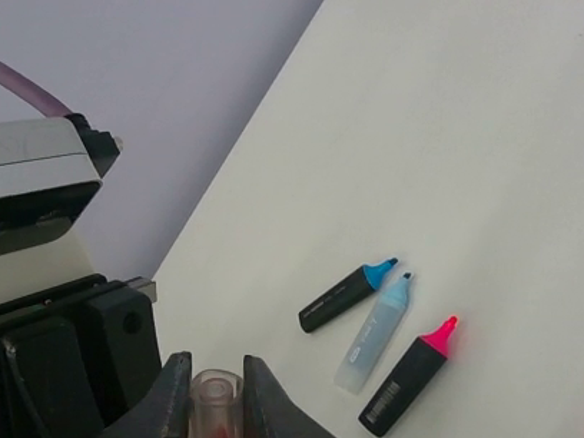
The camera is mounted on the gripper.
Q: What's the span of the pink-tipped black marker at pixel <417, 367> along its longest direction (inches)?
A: It comes to about 3.9 inches.
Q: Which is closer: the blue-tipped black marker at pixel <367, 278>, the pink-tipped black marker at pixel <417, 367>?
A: The pink-tipped black marker, it seems.
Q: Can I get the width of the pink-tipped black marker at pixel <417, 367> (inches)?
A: Around 0.9 inches across.
